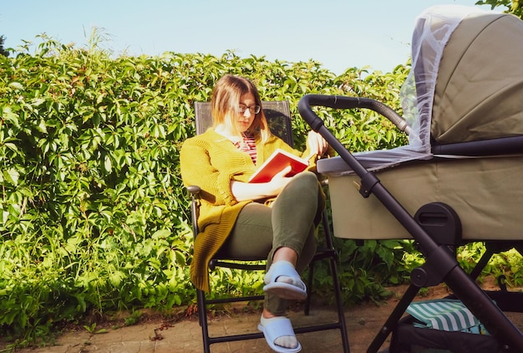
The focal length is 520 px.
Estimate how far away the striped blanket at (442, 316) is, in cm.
177.6
